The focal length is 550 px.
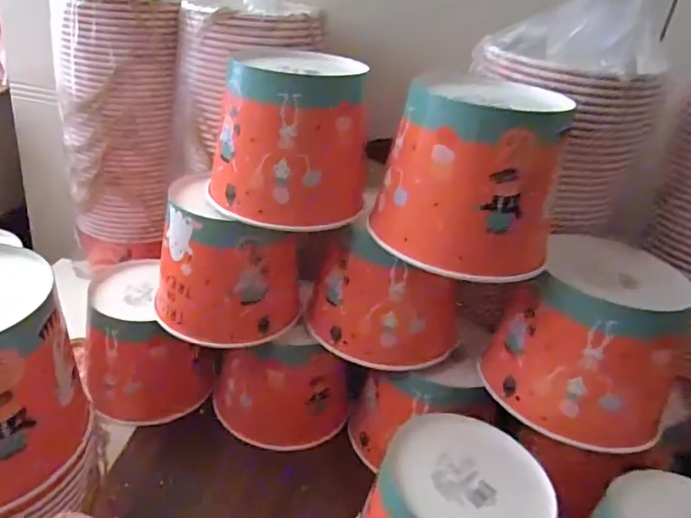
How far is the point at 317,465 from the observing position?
0.63m

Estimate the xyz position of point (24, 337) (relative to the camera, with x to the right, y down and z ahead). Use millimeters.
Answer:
(-219, 54, 351)

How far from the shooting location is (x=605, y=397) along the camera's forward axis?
521 mm

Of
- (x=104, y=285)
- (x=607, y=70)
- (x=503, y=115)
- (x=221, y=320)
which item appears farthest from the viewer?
(x=104, y=285)

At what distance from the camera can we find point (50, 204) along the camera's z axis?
1.01m

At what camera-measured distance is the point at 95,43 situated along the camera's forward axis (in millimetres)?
580

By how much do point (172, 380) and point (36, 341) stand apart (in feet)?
0.99

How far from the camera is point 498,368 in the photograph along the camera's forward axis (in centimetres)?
55.9

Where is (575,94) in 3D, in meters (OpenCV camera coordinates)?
(0.203, -0.149, 0.513)

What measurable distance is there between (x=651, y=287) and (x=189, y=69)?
1.654 ft

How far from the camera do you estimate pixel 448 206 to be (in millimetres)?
473

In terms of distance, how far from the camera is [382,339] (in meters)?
0.56

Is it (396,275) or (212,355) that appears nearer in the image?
(396,275)

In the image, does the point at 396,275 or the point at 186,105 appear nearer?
the point at 396,275

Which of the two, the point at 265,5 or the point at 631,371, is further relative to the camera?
the point at 265,5

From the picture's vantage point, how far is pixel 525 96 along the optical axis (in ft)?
1.56

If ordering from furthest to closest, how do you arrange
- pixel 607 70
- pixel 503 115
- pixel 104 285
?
pixel 104 285 > pixel 607 70 > pixel 503 115

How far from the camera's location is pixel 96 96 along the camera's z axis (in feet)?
2.03

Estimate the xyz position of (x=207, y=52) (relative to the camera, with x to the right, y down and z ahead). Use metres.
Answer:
(-0.154, -0.229, 0.579)

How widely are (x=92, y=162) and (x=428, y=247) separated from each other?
1.474 ft

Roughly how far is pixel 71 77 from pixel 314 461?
0.53 meters

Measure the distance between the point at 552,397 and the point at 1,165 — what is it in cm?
98.8

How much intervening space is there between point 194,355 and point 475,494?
0.34 m
